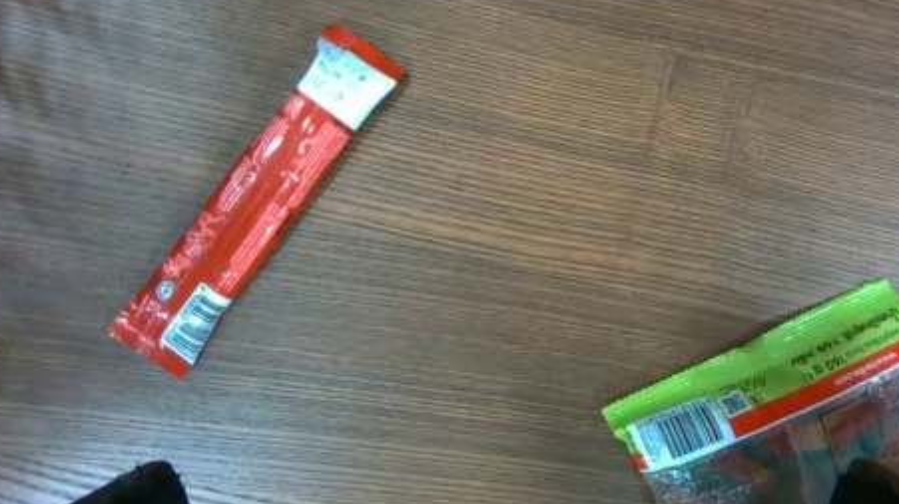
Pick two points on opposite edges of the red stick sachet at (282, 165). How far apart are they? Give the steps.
True span ≈ 15.2 cm
Edge pixels: (146, 356), (370, 43)
Span in pixels = sqrt((370 - 146)^2 + (356 - 43)^2) = 385 px
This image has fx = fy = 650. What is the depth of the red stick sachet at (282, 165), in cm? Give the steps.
Distance = focal length * true span / span in pixels = 650 * 15.2 / 385 = 25.7 cm
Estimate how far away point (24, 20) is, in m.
0.242
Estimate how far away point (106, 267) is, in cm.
25.5
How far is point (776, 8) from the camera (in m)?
0.273
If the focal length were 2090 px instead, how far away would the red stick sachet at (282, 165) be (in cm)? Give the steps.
Distance = focal length * true span / span in pixels = 2090 * 15.2 / 385 = 82.5 cm
